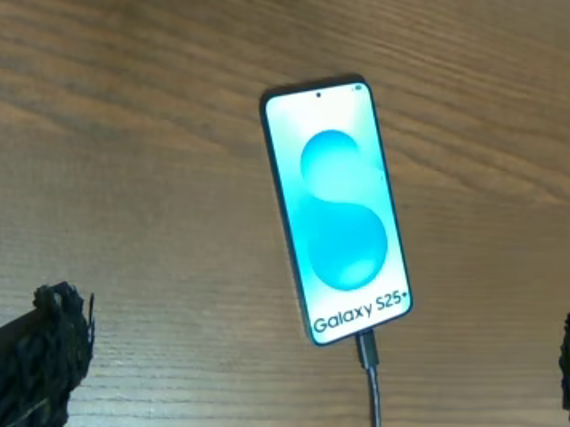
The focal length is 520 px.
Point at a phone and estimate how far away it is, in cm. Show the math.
Pixel: (319, 119)
Edges: (312, 82), (361, 330)
Size in the image = sqrt((361 - 312)^2 + (330 - 82)^2) = 253 px
True size: about 15.9 cm
Distance = focal length * true size / size in the image = 520 * 15.9 / 253 = 32.7 cm
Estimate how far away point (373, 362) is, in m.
0.336
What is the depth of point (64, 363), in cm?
9.6
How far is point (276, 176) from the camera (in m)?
0.315
